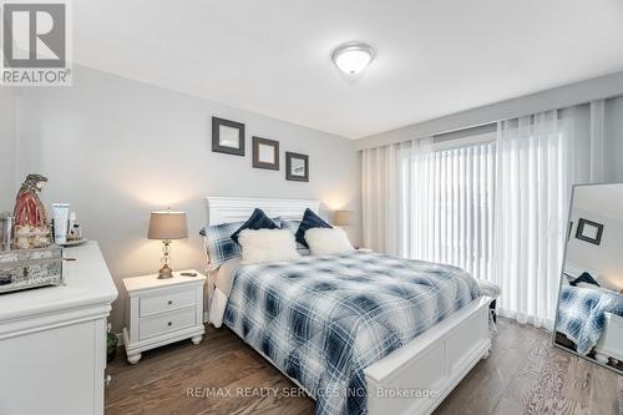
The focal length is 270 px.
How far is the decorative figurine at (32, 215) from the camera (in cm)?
98.5
